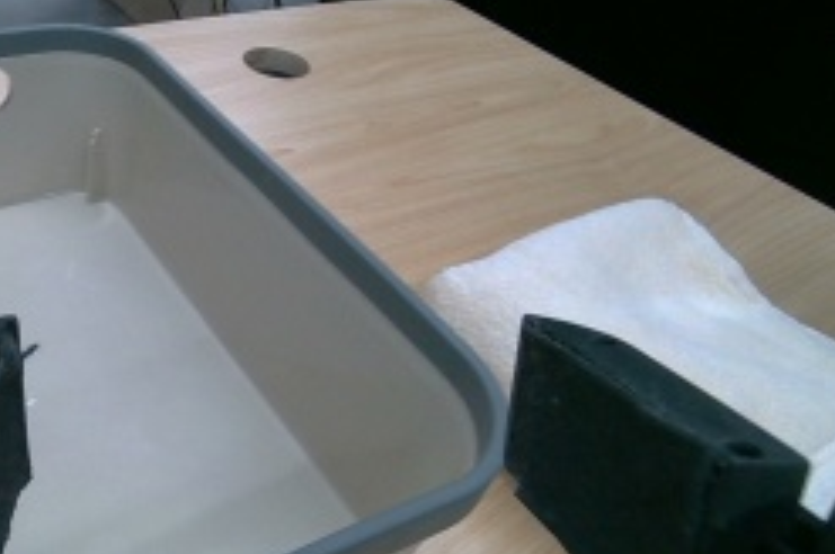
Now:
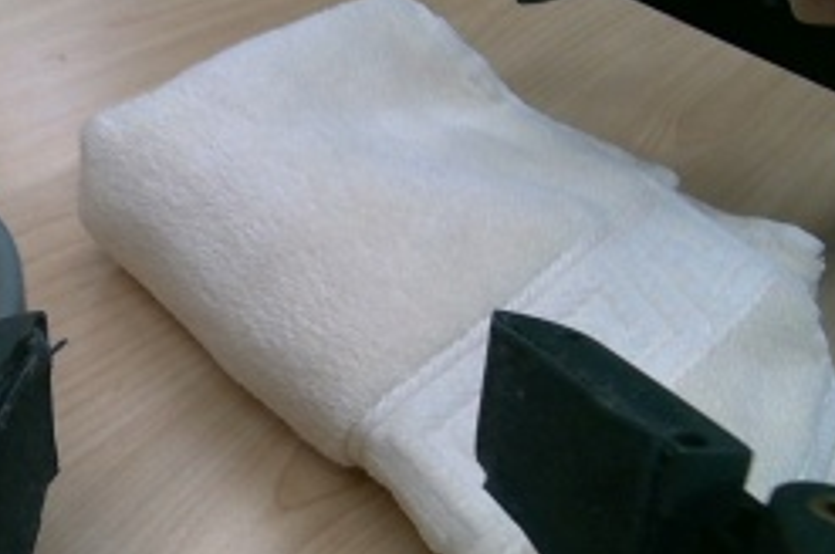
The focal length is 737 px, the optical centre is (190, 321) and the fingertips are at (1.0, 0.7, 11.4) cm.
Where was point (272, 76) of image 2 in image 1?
[581, 258]
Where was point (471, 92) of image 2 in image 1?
[730, 290]
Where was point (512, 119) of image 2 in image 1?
[766, 318]
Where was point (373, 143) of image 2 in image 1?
[663, 324]
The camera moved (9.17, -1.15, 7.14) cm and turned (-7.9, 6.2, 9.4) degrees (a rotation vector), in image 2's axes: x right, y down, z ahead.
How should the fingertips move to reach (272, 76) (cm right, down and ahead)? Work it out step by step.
Same point in image 1: (581, 258)
Lens distortion: small
Corrected for the turn = (581, 258) rotated by (7.9, -6.2, -9.4) degrees = (470, 104)
Disparity in x = 470 - 272 = 198 px
Pixels from centre = 470 - 190 = 280 px
Depth = (focal length * move right - pixels from centre * move ahead) / disparity = (737 * 9.17 - 280 * 7.14) / 198 = (6758.29 - 1999.2) / 198 = 4759.09 / 198 = 24.0 cm
Right of the camera = (x - centre x) * depth / focal length = (272 - 190) * 24.0 / 737 = 2.7 cm
Down from the camera = (y - centre y) * depth / focal length = (76 - 321) * 24.0 / 737 = -8.0 cm
From the fingertips = (right, down, depth) - fingertips = (2.7, -8.0, 24.0) - (1.0, 0.7, 11.4) = (1.7, -8.7, 12.6) cm
Is that point where the fingertips would close? no
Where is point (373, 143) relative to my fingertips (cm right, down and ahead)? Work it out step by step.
Same point in image 1: (663, 324)
Lens distortion: small
Corrected for the turn = (663, 324) rotated by (7.9, -6.2, -9.4) degrees = (550, 157)
Disparity in x = 550 - 373 = 177 px
Pixels from centre = 550 - 190 = 360 px
Depth = (focal length * move right - pixels from centre * move ahead) / disparity = (737 * 9.17 - 360 * 7.14) / 177 = (6758.29 - 2570.4) / 177 = 4187.89 / 177 = 23.7 cm
Right of the camera = (x - centre x) * depth / focal length = (373 - 190) * 23.7 / 737 = 5.9 cm
Down from the camera = (y - centre y) * depth / focal length = (143 - 321) * 23.7 / 737 = -5.7 cm
From the fingertips = (right, down, depth) - fingertips = (5.9, -5.7, 23.7) - (1.0, 0.7, 11.4) = (4.9, -6.4, 12.3) cm
Is that point where the fingertips would close? no
